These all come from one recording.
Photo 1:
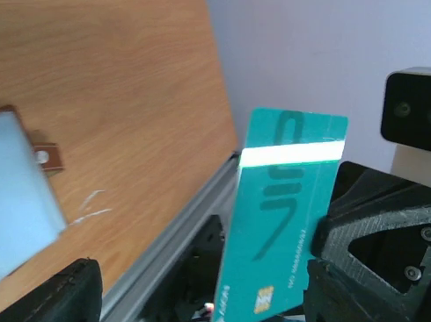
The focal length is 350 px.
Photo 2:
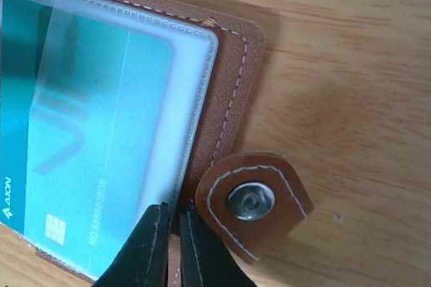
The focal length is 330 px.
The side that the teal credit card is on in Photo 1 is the right.
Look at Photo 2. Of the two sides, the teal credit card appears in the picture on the left.
